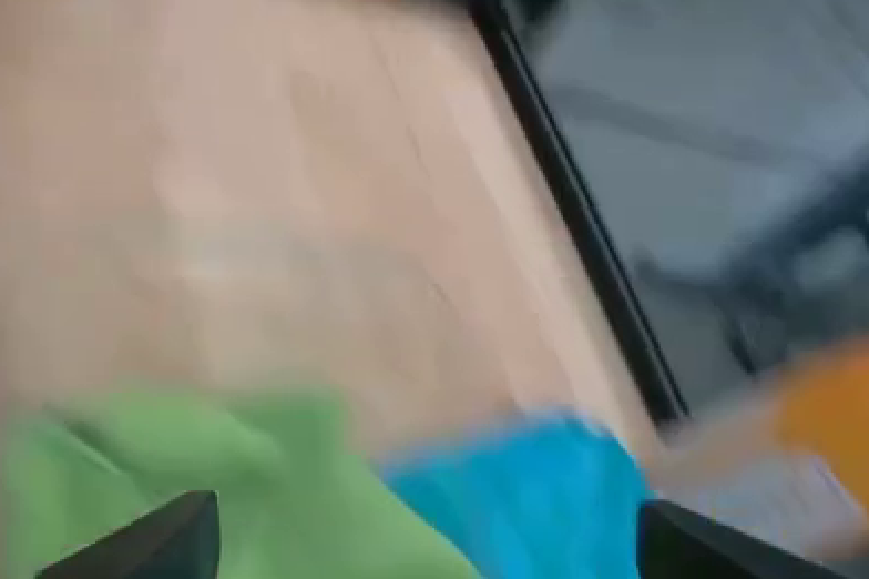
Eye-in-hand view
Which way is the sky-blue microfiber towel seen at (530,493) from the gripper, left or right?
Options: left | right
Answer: right
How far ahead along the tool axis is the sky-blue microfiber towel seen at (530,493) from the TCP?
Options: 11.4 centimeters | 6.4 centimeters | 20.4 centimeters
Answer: 20.4 centimeters
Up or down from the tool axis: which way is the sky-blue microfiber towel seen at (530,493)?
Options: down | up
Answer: down
